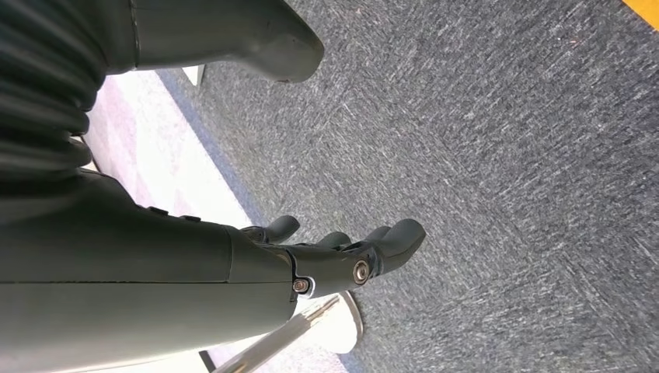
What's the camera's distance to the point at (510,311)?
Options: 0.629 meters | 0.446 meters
0.629 meters
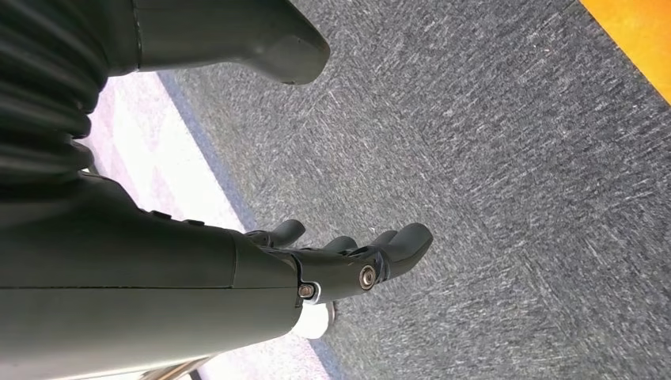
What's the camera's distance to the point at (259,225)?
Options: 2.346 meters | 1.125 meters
1.125 meters
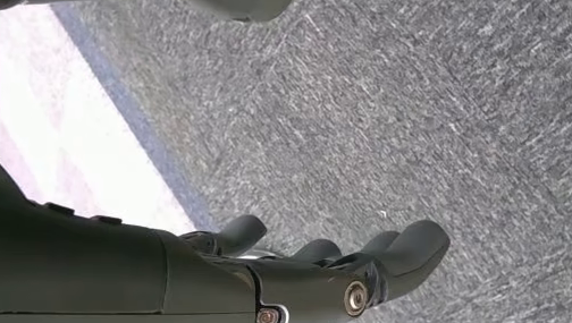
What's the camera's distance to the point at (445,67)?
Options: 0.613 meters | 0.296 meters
0.613 meters
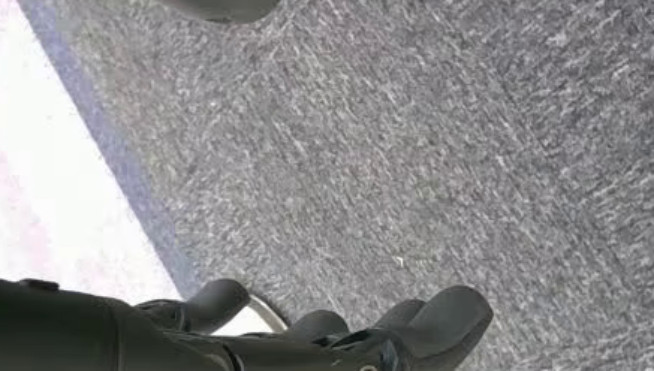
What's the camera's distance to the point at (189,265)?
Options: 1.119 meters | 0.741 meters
1.119 meters
